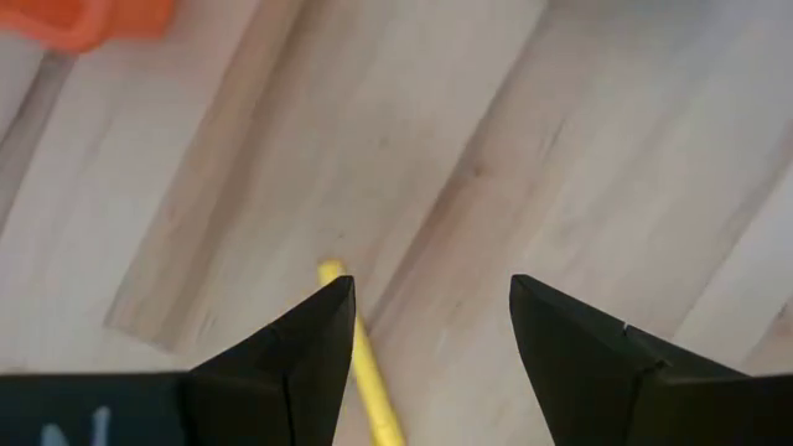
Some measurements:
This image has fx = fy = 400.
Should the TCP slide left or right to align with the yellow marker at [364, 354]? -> Left.
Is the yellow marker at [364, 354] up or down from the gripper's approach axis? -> Down.
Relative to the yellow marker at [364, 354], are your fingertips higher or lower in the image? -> Higher.
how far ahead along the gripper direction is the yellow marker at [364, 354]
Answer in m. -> Approximately 0.044 m.
